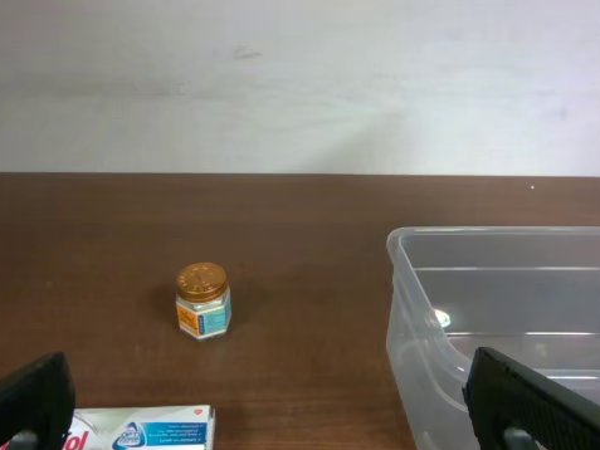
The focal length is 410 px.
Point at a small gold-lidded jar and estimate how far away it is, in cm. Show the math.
Pixel: (204, 290)
Edge pixels: (203, 263), (203, 338)
Apparent size = 338 − 263 = 75 px
Actual size ≈ 6.1 cm
Depth = focal length × actual size ÷ apparent size = 410 × 6.1 ÷ 75 = 33.3 cm
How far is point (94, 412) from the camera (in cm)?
23.9
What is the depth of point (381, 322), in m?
0.356
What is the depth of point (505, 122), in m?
0.602
